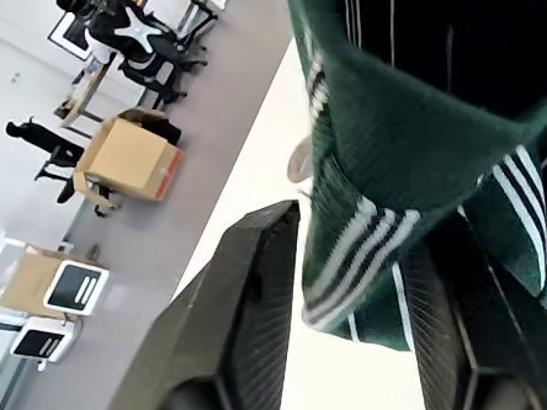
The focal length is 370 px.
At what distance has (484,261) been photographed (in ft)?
0.201

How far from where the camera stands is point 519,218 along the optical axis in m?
0.077

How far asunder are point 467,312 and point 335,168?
0.030 metres

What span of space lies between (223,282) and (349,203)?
25 millimetres

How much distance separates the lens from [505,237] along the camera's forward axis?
0.259ft

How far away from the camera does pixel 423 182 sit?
53mm

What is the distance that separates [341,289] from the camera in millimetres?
74

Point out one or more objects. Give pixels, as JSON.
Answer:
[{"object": "white-framed monitor", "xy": [72, 288]}]

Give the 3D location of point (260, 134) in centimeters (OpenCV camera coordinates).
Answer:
(-1.7, -10.1, 53.5)

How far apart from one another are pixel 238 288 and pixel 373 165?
2.9cm

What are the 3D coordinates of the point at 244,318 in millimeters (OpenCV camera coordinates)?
(-4, 17, 59)

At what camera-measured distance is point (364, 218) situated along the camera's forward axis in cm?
5.9

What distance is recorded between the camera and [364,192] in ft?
0.186

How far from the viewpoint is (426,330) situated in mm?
66
